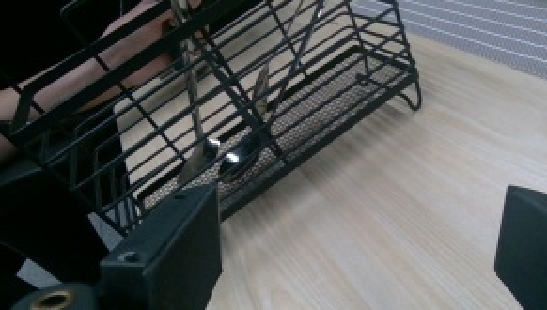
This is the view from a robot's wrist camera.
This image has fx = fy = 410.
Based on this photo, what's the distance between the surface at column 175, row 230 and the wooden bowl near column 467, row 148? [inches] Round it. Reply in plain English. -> I can't spot any wooden bowl.
Estimate the distance that separates the surface at column 461, row 14 and the surface at column 226, row 49. [inches] Round it. Reply in plain English. -> Straight-line distance, the surface at column 461, row 14 to the surface at column 226, row 49: 12 in.
distance camera the surface at column 442, row 292
[inches] Round it. Reply in plain English. -> The scene depth at the surface at column 442, row 292 is 7 in.
Point to the basket, then give the depth in inches. -> column 232, row 94, 10 in
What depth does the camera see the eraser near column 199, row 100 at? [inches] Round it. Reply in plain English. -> The camera can't see the eraser from here.
